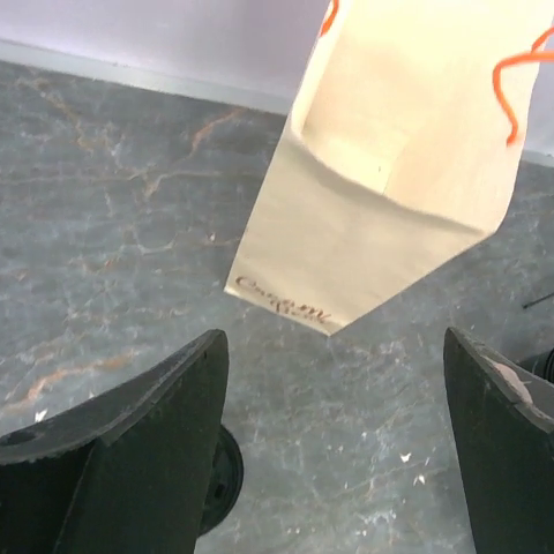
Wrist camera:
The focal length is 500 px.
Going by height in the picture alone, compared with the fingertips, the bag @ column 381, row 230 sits higher.
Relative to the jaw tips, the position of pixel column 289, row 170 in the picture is higher.
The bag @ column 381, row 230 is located 0.128 meters from the end effector's fingertips.
